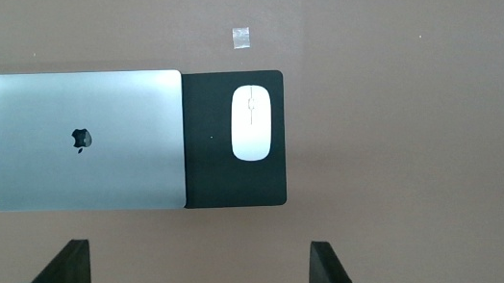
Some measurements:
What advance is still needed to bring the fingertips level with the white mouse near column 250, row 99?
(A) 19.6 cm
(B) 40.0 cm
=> (B)
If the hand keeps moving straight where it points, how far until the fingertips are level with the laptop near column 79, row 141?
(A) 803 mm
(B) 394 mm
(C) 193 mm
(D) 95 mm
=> (B)
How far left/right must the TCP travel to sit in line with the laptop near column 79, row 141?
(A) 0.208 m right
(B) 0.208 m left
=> (B)
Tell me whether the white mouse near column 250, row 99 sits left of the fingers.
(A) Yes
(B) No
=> (B)
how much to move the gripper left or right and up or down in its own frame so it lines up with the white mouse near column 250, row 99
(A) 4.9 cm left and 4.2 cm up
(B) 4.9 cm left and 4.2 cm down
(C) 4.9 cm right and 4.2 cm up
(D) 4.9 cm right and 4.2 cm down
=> (C)
